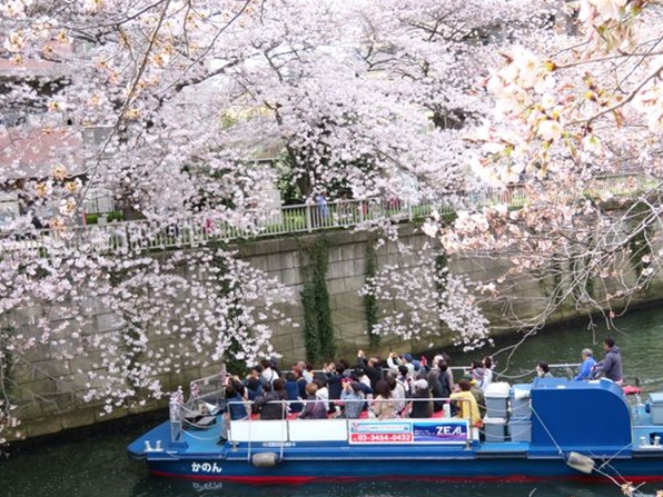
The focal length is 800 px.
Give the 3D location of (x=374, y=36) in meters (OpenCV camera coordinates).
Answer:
(1.18, -5.86, 22.01)

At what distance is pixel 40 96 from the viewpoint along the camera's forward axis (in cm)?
1643

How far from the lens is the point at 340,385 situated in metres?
14.5

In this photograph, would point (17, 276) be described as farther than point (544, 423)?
Yes

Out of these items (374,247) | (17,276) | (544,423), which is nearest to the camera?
(544,423)

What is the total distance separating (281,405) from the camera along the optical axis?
1378 centimetres

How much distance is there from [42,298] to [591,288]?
16.7 metres

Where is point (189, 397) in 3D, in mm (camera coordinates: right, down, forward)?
(-3029, 3184, 17002)

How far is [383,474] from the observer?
1350 cm

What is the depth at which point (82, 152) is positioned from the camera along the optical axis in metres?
16.3

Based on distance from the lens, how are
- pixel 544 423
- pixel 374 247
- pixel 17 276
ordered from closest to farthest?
pixel 544 423 < pixel 17 276 < pixel 374 247

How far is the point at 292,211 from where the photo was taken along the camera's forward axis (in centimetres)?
2024

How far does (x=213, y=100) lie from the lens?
18.3 m

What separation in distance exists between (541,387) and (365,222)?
8.43 m

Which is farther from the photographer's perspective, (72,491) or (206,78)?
(206,78)

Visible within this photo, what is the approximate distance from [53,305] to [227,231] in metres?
4.24

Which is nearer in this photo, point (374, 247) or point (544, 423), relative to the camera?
point (544, 423)

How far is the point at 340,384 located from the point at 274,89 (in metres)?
7.40

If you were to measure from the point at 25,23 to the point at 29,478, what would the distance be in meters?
8.71

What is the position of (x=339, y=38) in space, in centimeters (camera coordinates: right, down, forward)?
(20, -509, 1930)

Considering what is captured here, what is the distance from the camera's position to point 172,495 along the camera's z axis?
13755mm

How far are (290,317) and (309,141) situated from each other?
432 centimetres

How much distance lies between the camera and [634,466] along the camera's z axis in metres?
12.6
